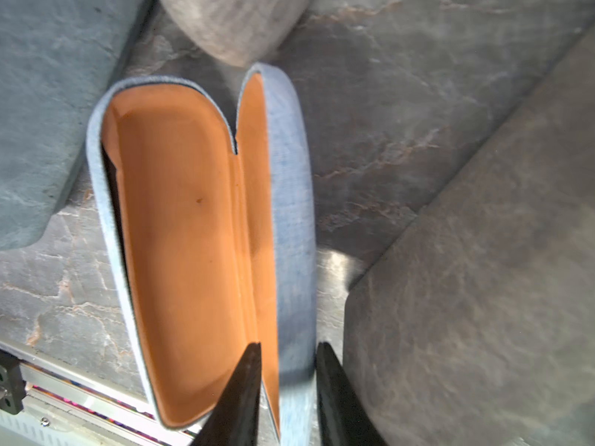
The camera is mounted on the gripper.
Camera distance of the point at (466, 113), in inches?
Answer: 4.1 in.
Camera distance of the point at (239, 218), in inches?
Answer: 4.7 in.
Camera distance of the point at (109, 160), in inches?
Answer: 3.1 in.
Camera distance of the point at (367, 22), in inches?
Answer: 3.9 in.
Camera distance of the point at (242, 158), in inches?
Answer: 4.1 in.
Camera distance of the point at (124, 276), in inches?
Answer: 3.5 in.
